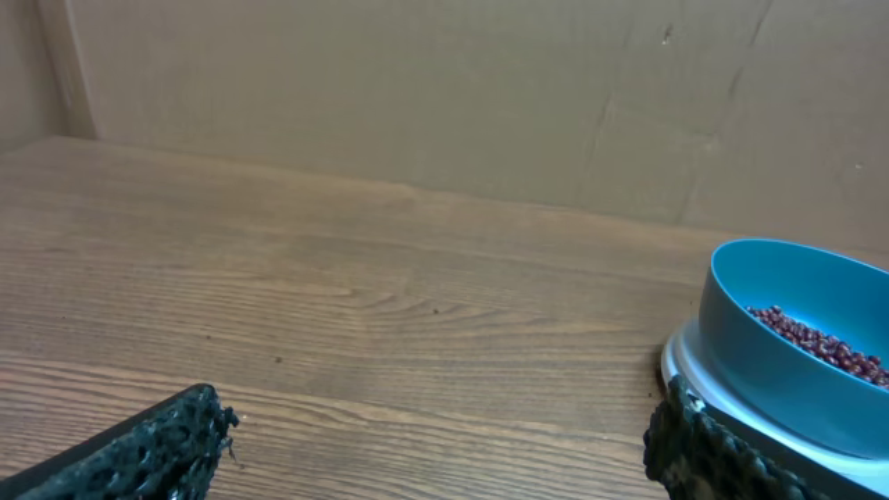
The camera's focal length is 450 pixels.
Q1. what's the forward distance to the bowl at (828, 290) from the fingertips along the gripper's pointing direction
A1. 23 centimeters from the fingertips.

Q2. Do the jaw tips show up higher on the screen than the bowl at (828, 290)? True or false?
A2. False.

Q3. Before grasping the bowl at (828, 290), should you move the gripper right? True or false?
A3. True.

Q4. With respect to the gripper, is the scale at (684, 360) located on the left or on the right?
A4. Should be right.

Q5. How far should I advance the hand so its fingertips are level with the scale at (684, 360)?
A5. 18 centimeters in the pointing direction.

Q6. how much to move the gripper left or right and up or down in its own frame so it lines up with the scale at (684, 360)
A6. The gripper should go 17 centimeters to the right and 14 centimeters down.

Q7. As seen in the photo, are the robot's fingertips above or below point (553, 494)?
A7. In the photo, the robot's fingertips are above point (553, 494).

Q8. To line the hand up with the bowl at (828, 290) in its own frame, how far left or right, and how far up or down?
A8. The alignment correction needed for the bowl at (828, 290) in the gripper's own frame is 29 centimeters to the right and 11 centimeters down.

